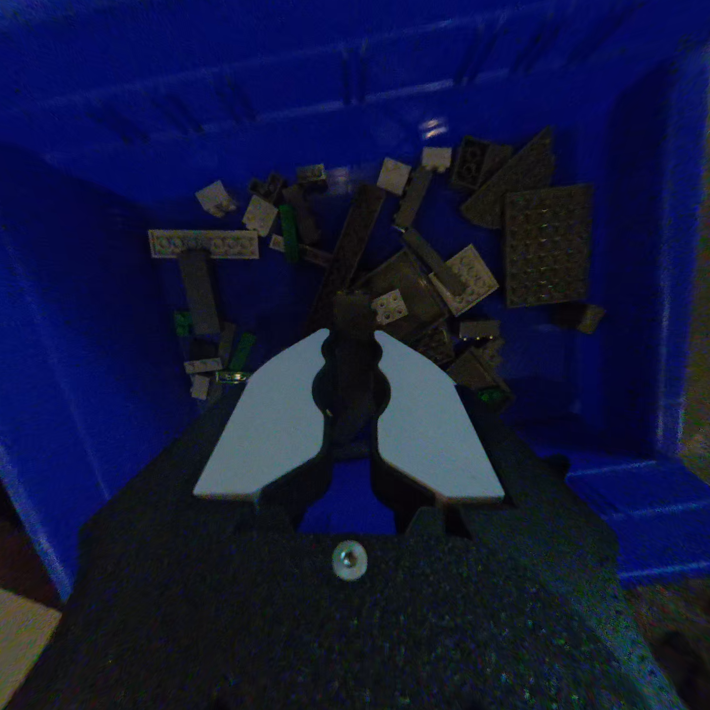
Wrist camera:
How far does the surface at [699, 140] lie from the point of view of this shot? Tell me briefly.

It's about 131 mm away.

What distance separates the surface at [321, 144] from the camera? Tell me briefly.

I'd estimate 149 mm.

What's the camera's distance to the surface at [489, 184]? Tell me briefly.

Depth: 169 mm.

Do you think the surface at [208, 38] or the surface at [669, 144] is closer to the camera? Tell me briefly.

The surface at [208, 38] is in front.

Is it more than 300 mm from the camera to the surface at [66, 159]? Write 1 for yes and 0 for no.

0

